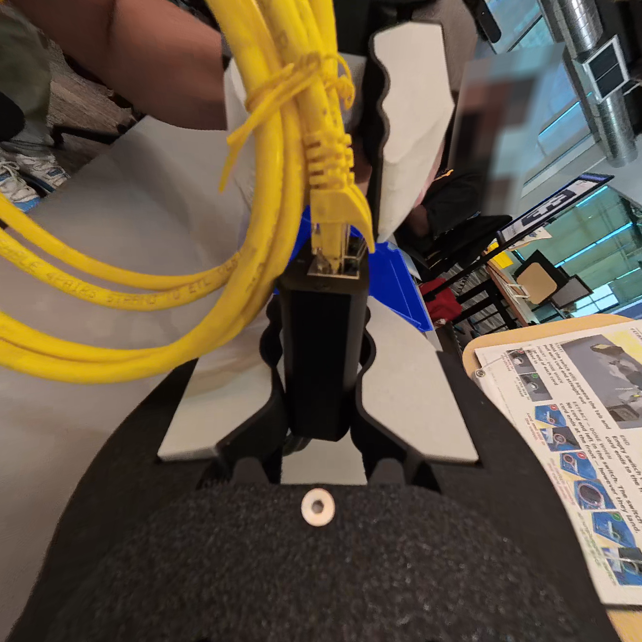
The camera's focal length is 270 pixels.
Input: Out of the point at (596, 130) and the point at (421, 507), which one is the farther away?
A. the point at (421, 507) B. the point at (596, 130)
Output: B
Input: Check if the point at (110, 574) is closer to camera than the point at (271, 290).
A. Yes B. No
Output: A
Input: For this image, determine the depth of the point at (323, 418).
A. 133 millimetres B. 59 millimetres C. 88 millimetres
Output: C
Input: Tell me the distance from the viewpoint to the point at (357, 118).
A. 132 millimetres B. 34 millimetres C. 261 millimetres D. 67 millimetres
Output: A
Input: Could you work out the distance between the point at (152, 352) and the point at (271, 290)?
A. 62 millimetres B. 114 millimetres C. 208 millimetres D. 34 millimetres
Output: D
